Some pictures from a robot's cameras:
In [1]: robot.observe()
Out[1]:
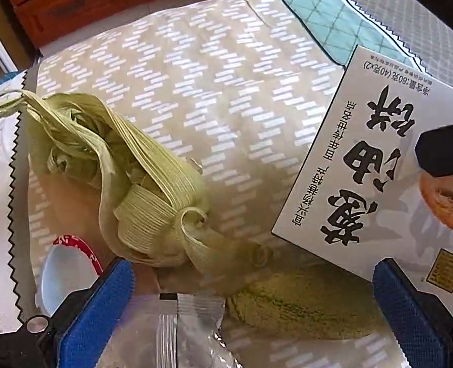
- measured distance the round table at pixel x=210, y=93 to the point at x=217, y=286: 147 mm
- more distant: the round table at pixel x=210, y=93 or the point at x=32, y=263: the round table at pixel x=210, y=93
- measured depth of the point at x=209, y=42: 269 mm
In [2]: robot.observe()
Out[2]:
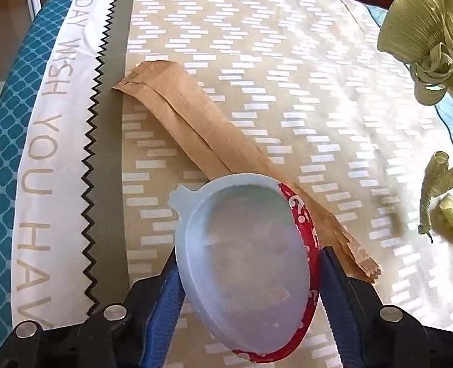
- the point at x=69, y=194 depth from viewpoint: 149 mm
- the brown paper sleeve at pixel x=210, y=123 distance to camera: 168 mm
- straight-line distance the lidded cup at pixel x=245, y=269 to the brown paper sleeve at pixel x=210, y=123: 87 mm
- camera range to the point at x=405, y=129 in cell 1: 114 mm
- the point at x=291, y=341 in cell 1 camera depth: 155 mm
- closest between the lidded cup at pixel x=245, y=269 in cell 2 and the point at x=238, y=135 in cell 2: the lidded cup at pixel x=245, y=269 in cell 2
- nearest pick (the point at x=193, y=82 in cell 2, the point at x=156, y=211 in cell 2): the point at x=156, y=211 in cell 2
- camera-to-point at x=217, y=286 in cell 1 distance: 172 mm
